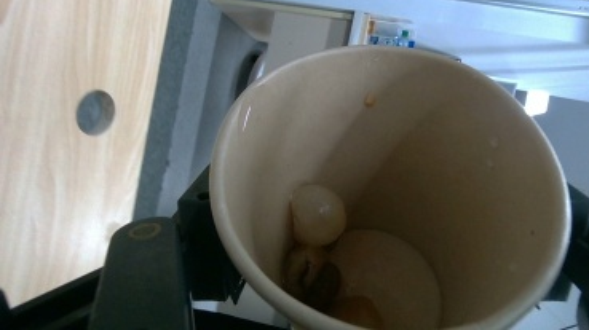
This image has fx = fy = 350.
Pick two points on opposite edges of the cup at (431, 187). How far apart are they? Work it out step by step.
Physical span ≈ 7.0 cm
Endpoints: (211, 187), (564, 187)
Apparent span = 564 − 211 = 353 px
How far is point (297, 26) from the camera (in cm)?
150.8
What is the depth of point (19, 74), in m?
0.288
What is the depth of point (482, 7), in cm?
138.4
